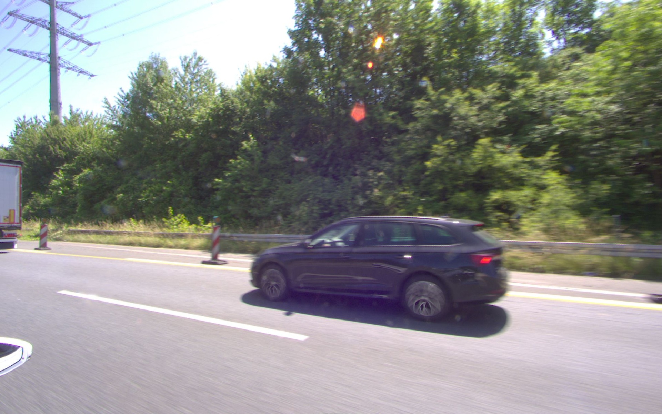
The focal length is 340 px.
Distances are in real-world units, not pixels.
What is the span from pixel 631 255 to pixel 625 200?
4.83 metres

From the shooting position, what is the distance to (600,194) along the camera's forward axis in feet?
35.6

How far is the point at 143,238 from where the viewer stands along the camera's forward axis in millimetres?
18582

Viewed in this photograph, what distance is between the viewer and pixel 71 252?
1458 centimetres

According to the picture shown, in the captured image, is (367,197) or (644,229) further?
(367,197)

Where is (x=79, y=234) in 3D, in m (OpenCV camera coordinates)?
(-16.67, 1.36, 22.41)

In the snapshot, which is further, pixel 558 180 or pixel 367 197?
pixel 367 197

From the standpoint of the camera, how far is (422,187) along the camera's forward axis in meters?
13.9

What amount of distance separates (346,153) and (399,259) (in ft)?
46.1

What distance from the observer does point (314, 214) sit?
14457 mm

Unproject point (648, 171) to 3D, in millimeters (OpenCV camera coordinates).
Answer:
(12482, -1592, 13315)

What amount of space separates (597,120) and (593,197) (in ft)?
11.3

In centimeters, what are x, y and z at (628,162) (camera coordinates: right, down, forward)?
(1027, -168, 1169)

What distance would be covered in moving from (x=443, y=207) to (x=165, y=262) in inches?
394

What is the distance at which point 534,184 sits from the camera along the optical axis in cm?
1202

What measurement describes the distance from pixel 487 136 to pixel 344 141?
7266 millimetres

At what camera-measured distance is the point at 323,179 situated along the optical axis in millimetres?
18098

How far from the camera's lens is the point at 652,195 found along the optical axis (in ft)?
36.9

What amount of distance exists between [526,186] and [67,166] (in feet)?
129

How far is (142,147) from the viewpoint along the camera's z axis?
103ft

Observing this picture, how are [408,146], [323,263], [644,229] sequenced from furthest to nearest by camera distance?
1. [408,146]
2. [644,229]
3. [323,263]

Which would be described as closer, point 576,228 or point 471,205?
point 576,228

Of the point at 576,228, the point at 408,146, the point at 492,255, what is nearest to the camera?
the point at 492,255
